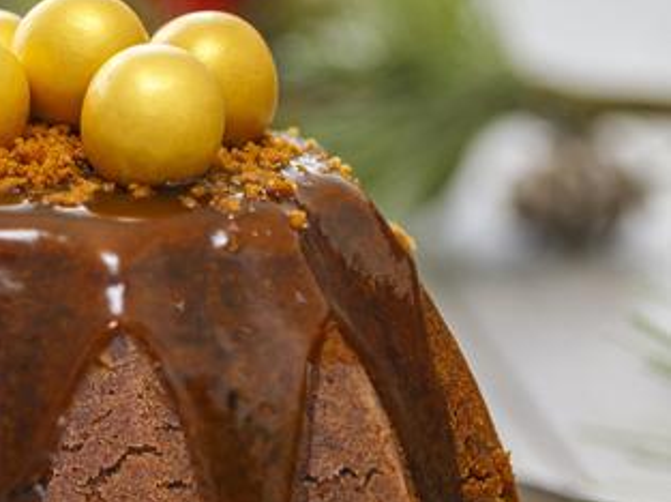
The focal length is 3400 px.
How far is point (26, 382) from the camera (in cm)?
49.4
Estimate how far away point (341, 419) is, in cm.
50.3
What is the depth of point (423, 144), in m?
0.870
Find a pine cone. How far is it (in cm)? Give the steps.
Pixel: (575, 196)
Edges: (517, 213), (639, 179)
Span in pixels = sqrt((639 - 517)^2 + (213 - 179)^2) = 127 px
True span: about 3.4 cm
Distance = focal length * true span / span in pixels = 3400 * 3.4 / 127 = 91.0 cm
